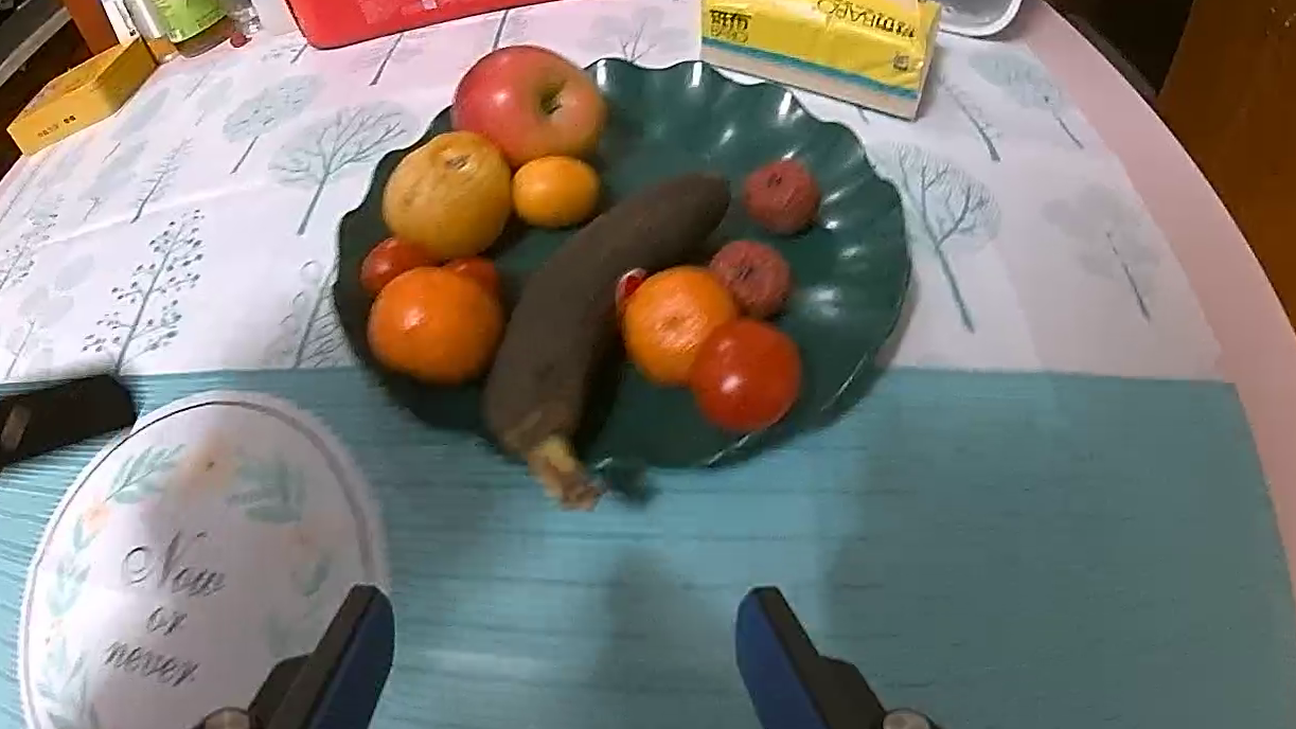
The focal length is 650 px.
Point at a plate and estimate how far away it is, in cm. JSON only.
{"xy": [676, 121], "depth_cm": 30.3}
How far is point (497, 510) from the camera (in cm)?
22.2
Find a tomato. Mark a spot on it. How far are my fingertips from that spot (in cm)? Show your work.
Where the fingertips would meet: pixel (569, 605), depth ≈ 12.9 cm
Tomato: pixel (747, 379), depth ≈ 18.0 cm
Forward = object depth - fingertip depth = 18.0 - 12.9 = 5.1 cm
Right of the fingertips ≈ 5.1 cm
Down from the fingertips ≈ -5.0 cm
Total distance = sqrt(forward^2 + right^2 + down^2) = sqrt(5.1^2 + 5.1^2 + (-5.0)^2) = 8.8 cm
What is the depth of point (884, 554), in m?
0.193
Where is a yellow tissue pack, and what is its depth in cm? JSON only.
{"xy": [800, 25], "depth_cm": 29.0}
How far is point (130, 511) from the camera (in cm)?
24.3
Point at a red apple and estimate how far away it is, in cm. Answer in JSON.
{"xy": [529, 102], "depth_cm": 25.5}
